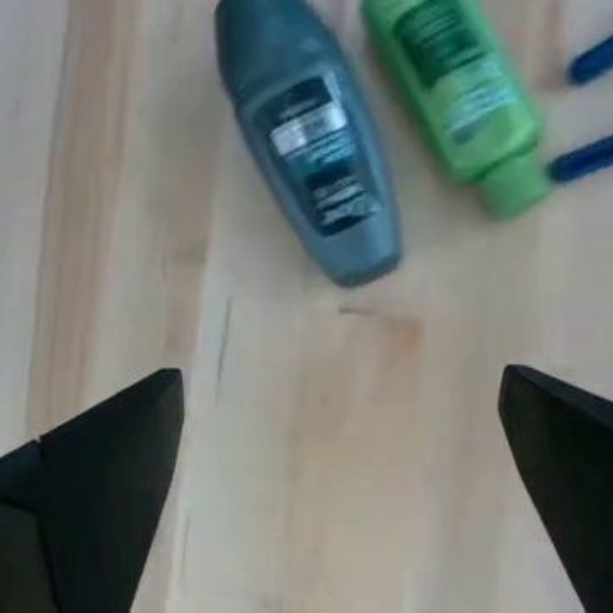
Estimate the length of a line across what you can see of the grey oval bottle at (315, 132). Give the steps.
True size ≈ 4.2 cm
Edge pixels: (254, 158), (368, 111)
Apparent size = sqrt((368 - 254)^2 + (158 - 111)^2) = 123 px
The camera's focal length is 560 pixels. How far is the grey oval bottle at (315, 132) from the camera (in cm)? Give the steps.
Distance = focal length * true size / apparent size = 560 * 4.2 / 123 = 19.1 cm
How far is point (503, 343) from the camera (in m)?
0.21
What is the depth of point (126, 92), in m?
0.24
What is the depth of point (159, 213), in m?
0.23
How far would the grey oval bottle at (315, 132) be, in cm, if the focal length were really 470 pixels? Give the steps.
Distance = focal length * true size / apparent size = 470 * 4.2 / 123 = 16.0 cm
